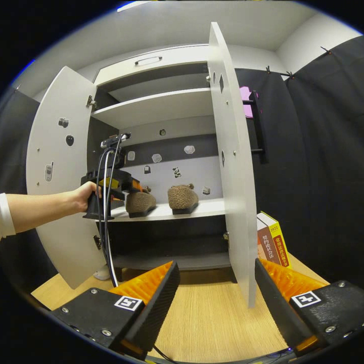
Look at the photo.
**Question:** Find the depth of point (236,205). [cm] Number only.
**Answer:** 25.1

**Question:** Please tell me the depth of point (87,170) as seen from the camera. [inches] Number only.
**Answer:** 20.8

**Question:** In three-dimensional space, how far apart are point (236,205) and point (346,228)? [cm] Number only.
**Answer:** 77.2

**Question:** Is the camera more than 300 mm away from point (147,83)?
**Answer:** Yes.

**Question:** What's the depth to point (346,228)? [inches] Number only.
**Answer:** 17.7

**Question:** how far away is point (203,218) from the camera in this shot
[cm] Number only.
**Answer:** 70.8

